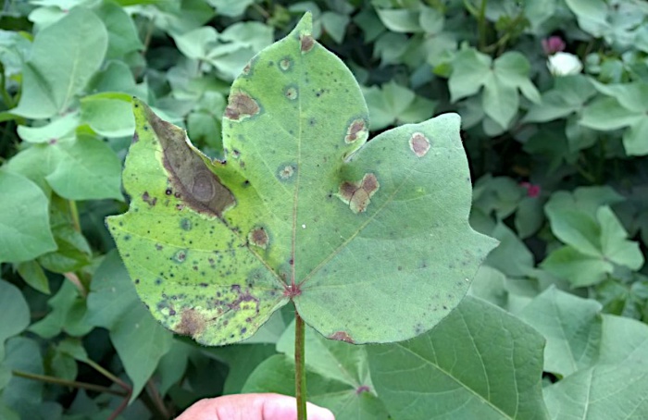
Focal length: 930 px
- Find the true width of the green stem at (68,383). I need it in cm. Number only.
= 0.3
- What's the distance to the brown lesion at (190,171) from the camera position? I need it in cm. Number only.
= 30.0
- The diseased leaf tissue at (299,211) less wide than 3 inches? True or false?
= False
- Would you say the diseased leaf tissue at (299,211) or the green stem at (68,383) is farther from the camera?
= green stem
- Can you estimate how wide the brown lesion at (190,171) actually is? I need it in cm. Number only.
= 1.4
